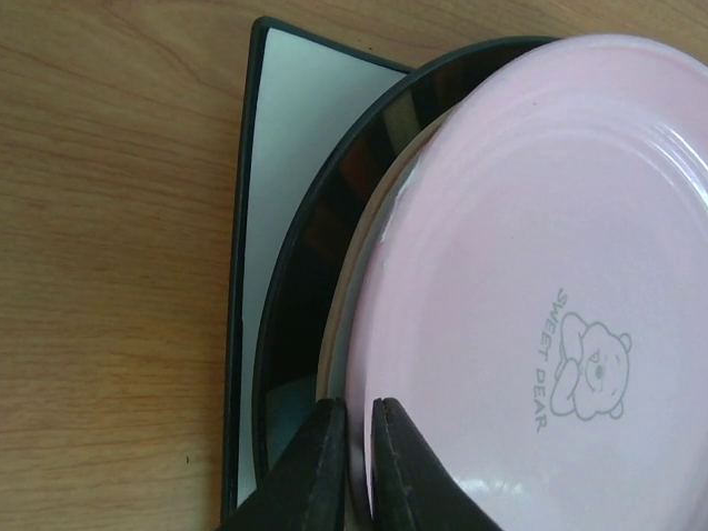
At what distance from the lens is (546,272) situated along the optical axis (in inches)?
5.20

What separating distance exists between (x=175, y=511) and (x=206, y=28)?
14.6 cm

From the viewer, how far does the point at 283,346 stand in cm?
10.2

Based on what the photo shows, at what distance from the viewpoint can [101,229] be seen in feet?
0.395

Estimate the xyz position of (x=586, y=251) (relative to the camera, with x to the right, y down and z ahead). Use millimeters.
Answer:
(74, -4, 138)

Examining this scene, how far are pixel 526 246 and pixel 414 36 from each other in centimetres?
9.5

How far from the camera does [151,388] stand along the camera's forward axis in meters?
0.123

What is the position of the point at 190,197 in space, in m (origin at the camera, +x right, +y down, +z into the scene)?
(-0.049, -0.021, 0.130)

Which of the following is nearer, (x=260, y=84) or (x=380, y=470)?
(x=380, y=470)

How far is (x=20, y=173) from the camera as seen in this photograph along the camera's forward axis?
113mm

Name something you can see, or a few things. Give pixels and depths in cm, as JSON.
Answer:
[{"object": "pink round plate", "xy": [554, 277], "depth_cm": 13.3}]

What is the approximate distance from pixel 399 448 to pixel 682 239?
147 mm

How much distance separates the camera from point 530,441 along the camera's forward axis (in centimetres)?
12.9

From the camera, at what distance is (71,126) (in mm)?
119

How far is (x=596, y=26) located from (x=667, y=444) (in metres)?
0.189

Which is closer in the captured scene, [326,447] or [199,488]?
[326,447]

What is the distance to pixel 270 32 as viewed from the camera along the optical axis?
0.380 feet
